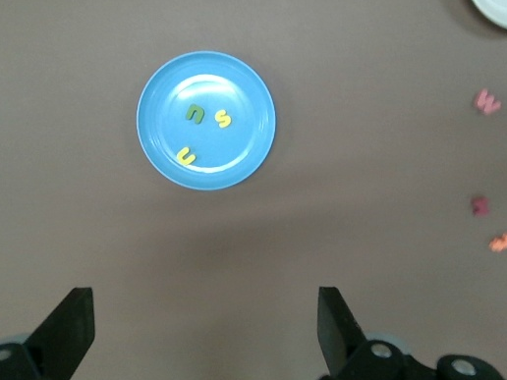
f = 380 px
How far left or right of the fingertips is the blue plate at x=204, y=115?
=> I'd say 2.8 cm to the left.
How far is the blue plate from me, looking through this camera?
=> That's 55.6 cm.
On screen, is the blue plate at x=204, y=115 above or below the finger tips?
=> The blue plate at x=204, y=115 appears above the finger tips in the photo.
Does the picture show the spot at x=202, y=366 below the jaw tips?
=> Yes.
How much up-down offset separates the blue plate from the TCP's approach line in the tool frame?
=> Looks like 8.0 cm up.
